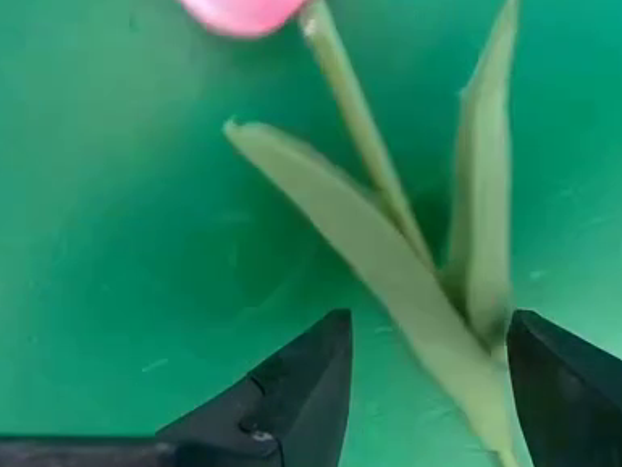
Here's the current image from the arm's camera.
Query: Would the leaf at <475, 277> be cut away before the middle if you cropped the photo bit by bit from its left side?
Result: no
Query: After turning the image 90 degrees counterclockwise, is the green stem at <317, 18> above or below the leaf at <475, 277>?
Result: below
